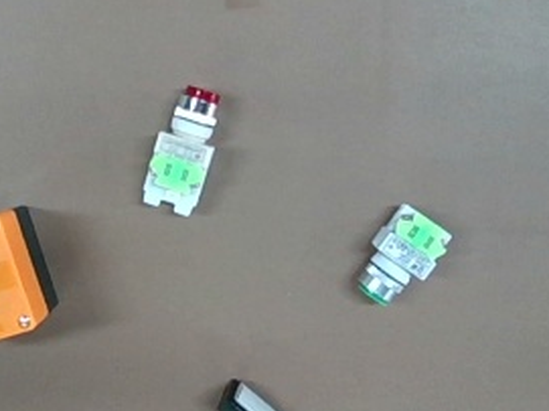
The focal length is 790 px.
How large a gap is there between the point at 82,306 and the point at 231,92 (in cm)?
18.2

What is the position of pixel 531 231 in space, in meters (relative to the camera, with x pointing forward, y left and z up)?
(0.547, -0.170, -0.018)

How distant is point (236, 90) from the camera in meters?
0.528

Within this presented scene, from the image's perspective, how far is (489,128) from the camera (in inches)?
21.17

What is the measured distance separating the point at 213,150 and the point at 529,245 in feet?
0.725

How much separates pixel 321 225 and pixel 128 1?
19.9 cm

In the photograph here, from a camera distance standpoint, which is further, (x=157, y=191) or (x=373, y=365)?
(x=373, y=365)

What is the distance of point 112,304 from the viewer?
54.2 centimetres

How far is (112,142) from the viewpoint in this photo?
0.529 m

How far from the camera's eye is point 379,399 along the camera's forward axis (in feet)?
1.827

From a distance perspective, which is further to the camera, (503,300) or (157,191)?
(503,300)

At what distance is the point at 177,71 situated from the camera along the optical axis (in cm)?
52.5

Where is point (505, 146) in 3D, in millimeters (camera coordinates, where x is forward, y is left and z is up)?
(539, -150, 38)

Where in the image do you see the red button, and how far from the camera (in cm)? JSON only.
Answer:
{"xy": [177, 152], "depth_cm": 50.6}

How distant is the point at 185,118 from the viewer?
505 mm

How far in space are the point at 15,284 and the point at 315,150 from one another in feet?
0.705

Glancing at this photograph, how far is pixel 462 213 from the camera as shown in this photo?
0.543m
